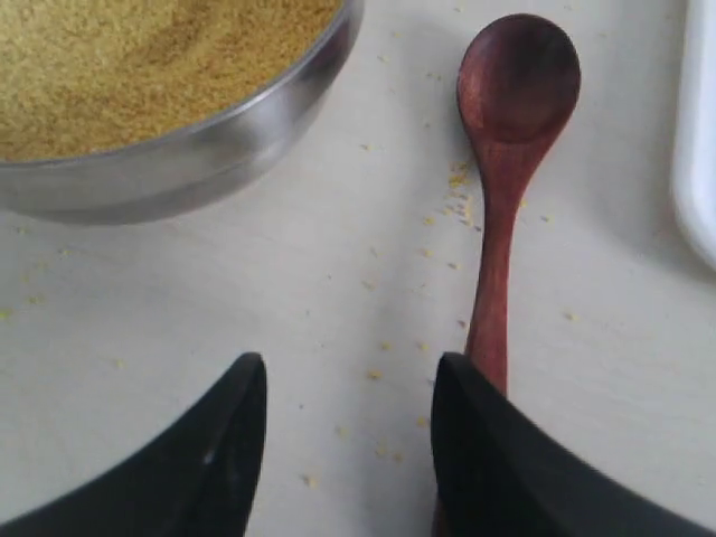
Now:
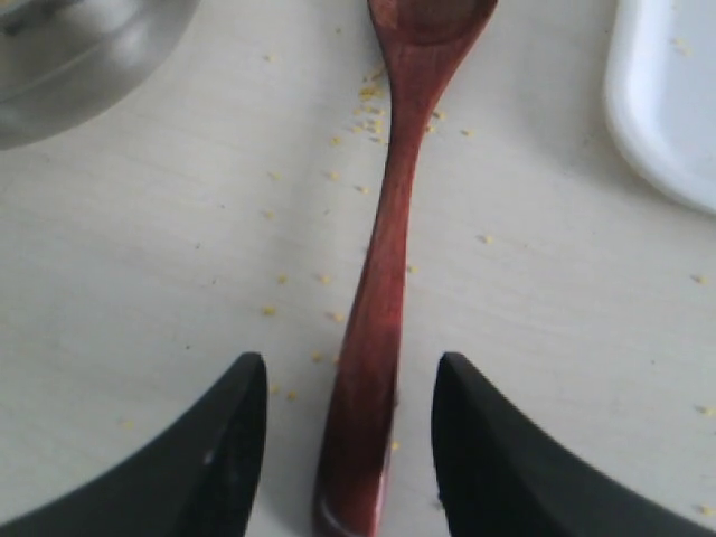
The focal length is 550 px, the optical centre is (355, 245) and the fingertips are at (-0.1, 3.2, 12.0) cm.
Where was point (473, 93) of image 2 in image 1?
[551, 184]
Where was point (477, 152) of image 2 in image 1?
[556, 237]
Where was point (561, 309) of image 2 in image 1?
[643, 385]
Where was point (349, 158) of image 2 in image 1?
[441, 237]
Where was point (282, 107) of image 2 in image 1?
[380, 191]
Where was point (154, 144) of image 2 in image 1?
[268, 220]
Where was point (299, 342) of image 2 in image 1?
[403, 407]
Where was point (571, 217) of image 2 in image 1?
[646, 301]
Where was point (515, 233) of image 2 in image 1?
[596, 312]
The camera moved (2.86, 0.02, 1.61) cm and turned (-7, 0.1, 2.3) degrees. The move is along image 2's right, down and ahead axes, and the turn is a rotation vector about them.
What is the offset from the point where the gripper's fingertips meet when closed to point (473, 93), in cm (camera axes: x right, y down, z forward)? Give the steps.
Same point in image 1: (551, 184)
Lens distortion: small
Without the rotation = (551, 184) rotated by (7, -0.1, -2.3) degrees = (550, 107)
Parallax in x = 550 - 473 = 77 px
Pixels from centre = 550 - 355 = 195 px
Depth = (focal length × move right - pixels from centre × move ahead) / parallax = (550 × 2.86 - 195 × 1.61) / 77 = (1573 - 313.95) / 77 = 1259.05 / 77 = 16.4 cm
Right of the camera = (x - centre x) × depth / focal length = (473 - 355) × 16.4 / 550 = 3.5 cm
Down from the camera = (y - centre y) × depth / focal length = (93 - 245) × 16.4 / 550 = -4.5 cm
From the fingertips = (right, down, depth) - fingertips = (3.5, -4.5, 16.4) - (-0.1, 3.2, 12.0) = (3.6, -7.7, 4.4) cm
Is that point where the fingertips would close? no
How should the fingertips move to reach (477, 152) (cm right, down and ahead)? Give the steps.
Same point in image 1: (556, 237)
Lens distortion: small
Without the rotation = (556, 237) rotated by (7, -0.1, -2.3) degrees = (555, 161)
Parallax in x = 555 - 477 = 78 px
Pixels from centre = 555 - 355 = 200 px
Depth = (focal length × move right - pixels from centre × move ahead) / parallax = (550 × 2.86 - 200 × 1.61) / 78 = (1573 - 322) / 78 = 1251 / 78 = 16.0 cm
Right of the camera = (x - centre x) × depth / focal length = (477 - 355) × 16.0 / 550 = 3.5 cm
Down from the camera = (y - centre y) × depth / focal length = (152 - 245) × 16.0 / 550 = -2.7 cm
From the fingertips = (right, down, depth) - fingertips = (3.5, -2.7, 16.0) - (-0.1, 3.2, 12.0) = (3.6, -5.9, 4.0) cm
Is that point where the fingertips would close? no
